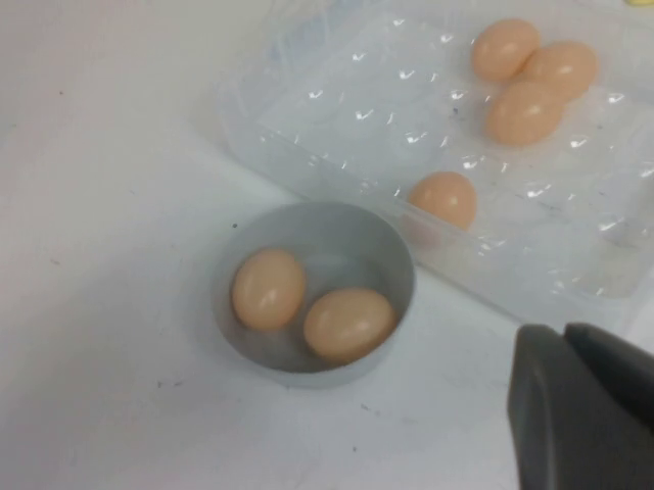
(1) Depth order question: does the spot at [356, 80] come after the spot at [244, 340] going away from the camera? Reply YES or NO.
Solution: YES
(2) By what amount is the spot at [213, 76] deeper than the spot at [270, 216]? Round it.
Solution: 17 cm
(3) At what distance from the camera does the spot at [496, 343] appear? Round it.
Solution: 36 cm
